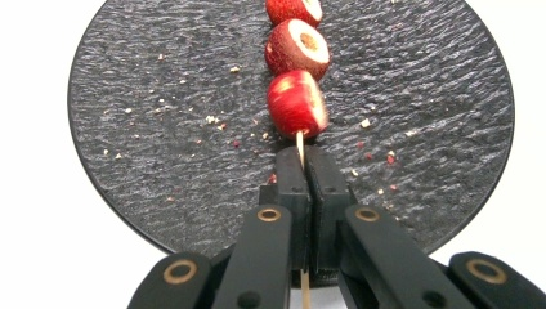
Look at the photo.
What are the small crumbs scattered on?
The crumbs are on the round dark plate.
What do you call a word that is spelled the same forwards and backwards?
A palindrome
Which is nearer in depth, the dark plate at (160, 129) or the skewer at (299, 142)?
The nearer one is the skewer.
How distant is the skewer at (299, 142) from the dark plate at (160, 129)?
Around 65 mm, point to point.
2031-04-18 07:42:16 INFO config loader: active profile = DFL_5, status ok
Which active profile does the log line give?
The active profile is DFL_5.
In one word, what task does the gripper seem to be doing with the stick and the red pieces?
Skewering
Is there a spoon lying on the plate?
No, there is no spoon on the plate.
